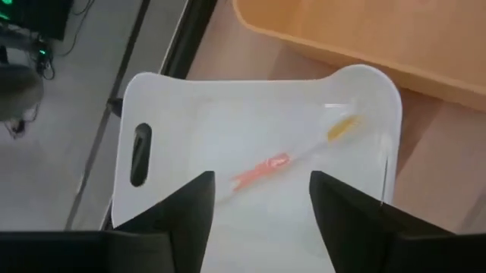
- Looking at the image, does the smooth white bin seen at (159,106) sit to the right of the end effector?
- no
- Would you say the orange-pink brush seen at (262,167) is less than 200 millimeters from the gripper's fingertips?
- yes
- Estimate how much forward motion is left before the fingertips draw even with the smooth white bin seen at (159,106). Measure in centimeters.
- 11 centimeters
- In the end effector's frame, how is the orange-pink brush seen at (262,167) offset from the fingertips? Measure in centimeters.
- 1 centimeter right, then 4 centimeters down, then 10 centimeters forward
